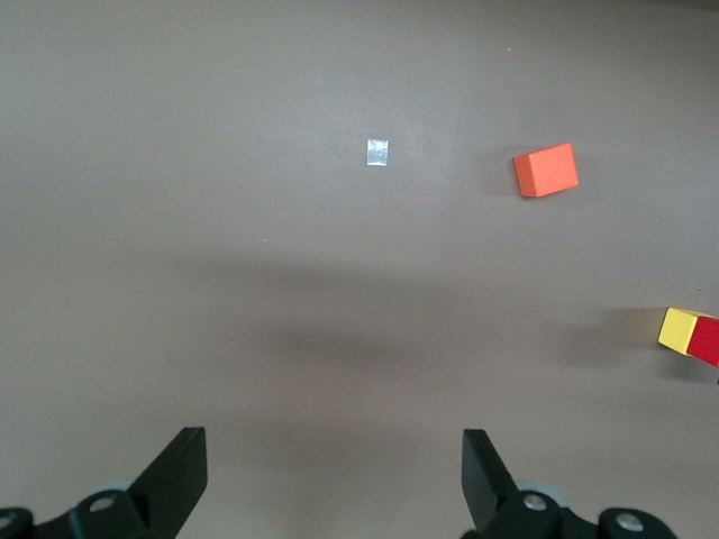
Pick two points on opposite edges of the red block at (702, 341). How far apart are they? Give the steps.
Physical span ≈ 5.0 cm
Edges: (702, 317), (702, 359)
Span in the image = 359 − 317 = 42 px
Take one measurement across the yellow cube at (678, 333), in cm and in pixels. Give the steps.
Physical span ≈ 5.1 cm
Edges: (672, 348), (688, 311)
Span in the image = √((688 − 672)² + (348 − 311)²) = 40 px
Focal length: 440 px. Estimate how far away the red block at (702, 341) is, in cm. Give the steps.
Distance from the camera = focal length × physical span / span in the image = 440 × 5.0 / 42 = 52.4 cm
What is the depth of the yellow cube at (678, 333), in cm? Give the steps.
Distance from the camera = focal length × physical span / span in the image = 440 × 5.1 / 40 = 56.1 cm
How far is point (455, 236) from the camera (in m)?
0.541
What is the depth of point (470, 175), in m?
0.528
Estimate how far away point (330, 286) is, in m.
0.548
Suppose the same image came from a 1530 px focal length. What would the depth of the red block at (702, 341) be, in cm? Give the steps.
Distance from the camera = focal length × physical span / span in the image = 1530 × 5.0 / 42 = 182.1 cm
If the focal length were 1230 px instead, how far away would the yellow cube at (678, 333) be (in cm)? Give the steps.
Distance from the camera = focal length × physical span / span in the image = 1230 × 5.1 / 40 = 156.8 cm
